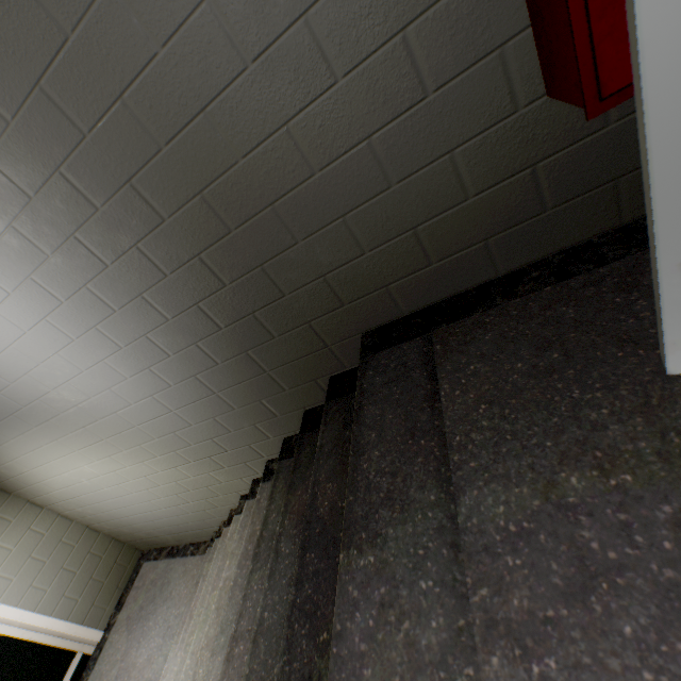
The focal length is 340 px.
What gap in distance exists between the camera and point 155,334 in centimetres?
173

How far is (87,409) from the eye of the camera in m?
2.26

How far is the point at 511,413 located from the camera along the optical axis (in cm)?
90

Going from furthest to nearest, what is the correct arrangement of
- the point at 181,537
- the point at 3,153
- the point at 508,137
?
the point at 181,537 → the point at 3,153 → the point at 508,137

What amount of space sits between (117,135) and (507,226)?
1.35 meters

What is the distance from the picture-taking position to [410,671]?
0.65 meters

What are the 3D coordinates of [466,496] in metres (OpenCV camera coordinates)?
(0.30, 0.38, 0.82)

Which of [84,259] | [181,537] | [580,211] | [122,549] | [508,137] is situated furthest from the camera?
[122,549]

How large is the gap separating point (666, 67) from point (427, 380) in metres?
0.87

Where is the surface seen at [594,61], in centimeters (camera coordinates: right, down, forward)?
(51, -56, 68)

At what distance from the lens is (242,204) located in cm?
124

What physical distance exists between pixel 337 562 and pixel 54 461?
9.75 ft

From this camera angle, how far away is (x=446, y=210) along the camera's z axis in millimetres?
1175

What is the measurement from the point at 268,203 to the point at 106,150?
1.87ft

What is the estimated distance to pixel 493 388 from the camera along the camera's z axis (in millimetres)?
985

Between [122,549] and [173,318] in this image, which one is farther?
[122,549]

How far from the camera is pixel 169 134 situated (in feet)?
3.66

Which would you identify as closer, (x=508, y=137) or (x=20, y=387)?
(x=508, y=137)

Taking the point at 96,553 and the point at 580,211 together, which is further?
the point at 96,553

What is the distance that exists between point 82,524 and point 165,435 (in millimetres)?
2621

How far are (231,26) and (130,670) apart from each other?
474cm

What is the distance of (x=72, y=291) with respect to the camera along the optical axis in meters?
1.60

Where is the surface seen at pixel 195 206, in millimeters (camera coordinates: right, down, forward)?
(-540, -497, 1267)
